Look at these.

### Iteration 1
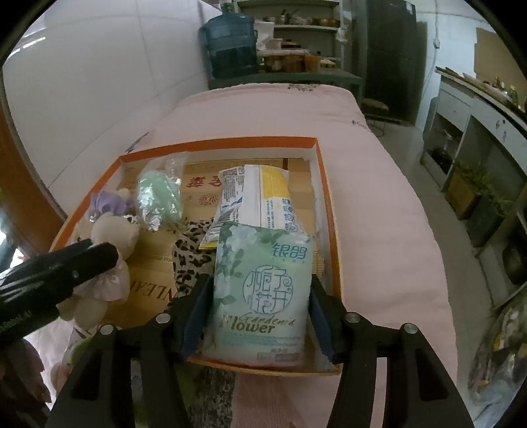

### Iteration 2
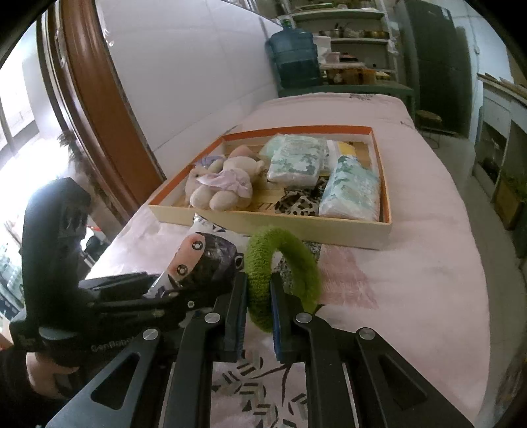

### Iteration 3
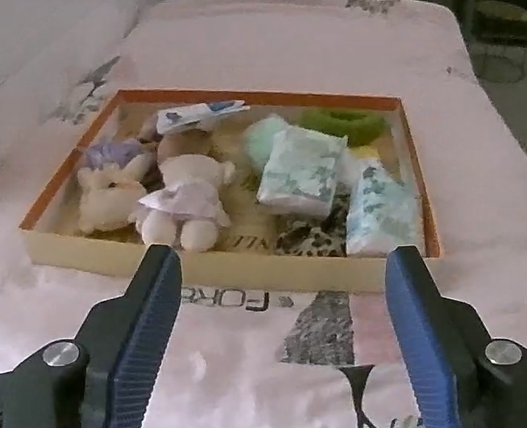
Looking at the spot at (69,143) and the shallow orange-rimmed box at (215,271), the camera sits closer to the shallow orange-rimmed box at (215,271).
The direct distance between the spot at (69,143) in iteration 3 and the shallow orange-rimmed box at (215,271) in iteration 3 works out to 25 centimeters.
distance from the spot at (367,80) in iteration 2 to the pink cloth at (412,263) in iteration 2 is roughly 117 centimeters
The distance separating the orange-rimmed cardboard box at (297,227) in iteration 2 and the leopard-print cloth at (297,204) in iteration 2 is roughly 3 centimeters.
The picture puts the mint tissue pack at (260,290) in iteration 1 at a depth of 10 centimeters.
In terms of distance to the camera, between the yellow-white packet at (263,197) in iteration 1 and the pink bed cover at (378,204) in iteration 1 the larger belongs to the pink bed cover.
